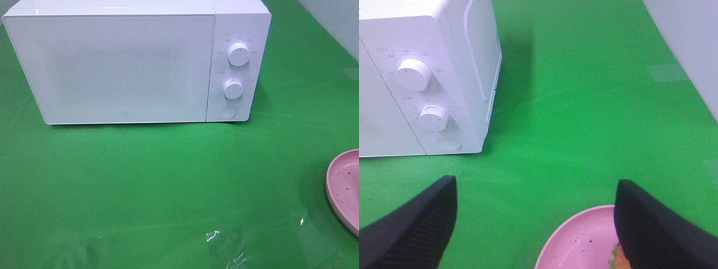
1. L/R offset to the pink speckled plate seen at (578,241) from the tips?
Right by 4.9 centimetres
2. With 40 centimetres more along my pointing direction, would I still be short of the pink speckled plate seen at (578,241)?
No
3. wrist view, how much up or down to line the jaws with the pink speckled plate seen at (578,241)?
Down by 18.8 centimetres
